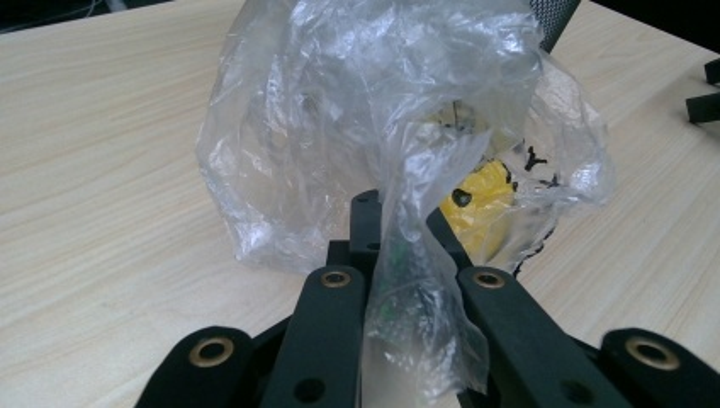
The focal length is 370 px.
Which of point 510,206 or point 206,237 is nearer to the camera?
point 510,206

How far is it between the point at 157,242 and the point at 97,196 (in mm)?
58

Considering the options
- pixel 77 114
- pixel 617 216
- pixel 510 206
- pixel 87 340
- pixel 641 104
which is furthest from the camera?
pixel 641 104

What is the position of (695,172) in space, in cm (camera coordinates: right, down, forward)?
(27.5, -2.5, 29.7)

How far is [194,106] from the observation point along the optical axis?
0.30m

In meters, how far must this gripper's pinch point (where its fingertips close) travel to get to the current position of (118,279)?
0.17

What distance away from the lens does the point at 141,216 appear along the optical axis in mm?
225

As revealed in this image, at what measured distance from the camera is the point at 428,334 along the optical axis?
0.07 m

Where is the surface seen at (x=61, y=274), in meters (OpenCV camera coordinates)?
(-0.159, 0.038, 0.196)

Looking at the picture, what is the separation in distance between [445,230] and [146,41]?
38.2 centimetres

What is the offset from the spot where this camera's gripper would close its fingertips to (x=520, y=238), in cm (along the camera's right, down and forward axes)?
(4.7, 0.6, 1.7)

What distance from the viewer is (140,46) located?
0.35 metres

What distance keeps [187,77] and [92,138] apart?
96mm

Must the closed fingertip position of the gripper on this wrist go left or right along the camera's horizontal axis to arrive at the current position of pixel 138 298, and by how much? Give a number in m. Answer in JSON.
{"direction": "left", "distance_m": 0.126}

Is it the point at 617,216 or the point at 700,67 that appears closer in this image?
the point at 617,216

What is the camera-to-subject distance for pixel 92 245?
0.686ft

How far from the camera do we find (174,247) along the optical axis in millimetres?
213

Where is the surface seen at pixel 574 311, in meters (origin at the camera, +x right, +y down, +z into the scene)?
(0.123, 0.062, 0.208)

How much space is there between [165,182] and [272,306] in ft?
0.39

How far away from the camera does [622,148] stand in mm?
309

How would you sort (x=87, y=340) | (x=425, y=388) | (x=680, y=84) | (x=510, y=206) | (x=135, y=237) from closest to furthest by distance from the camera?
(x=425, y=388) < (x=510, y=206) < (x=87, y=340) < (x=135, y=237) < (x=680, y=84)

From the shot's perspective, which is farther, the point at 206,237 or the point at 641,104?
the point at 641,104

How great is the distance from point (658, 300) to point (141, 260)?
0.991ft

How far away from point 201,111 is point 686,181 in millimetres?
391

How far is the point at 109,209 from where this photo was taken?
0.23m

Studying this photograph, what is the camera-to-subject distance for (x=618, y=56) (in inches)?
16.43

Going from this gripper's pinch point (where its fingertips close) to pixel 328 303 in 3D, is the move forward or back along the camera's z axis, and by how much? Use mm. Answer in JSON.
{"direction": "back", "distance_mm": 45}
